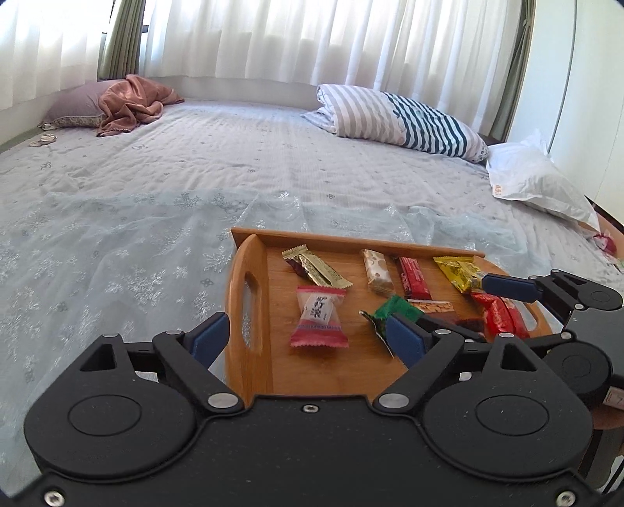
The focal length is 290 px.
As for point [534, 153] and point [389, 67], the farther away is point [389, 67].
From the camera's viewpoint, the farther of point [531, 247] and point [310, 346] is point [531, 247].
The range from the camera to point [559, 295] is 145 mm.
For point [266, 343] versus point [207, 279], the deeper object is point [207, 279].
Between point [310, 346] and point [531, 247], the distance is 590 mm.
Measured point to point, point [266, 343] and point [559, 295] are 223 mm apart.
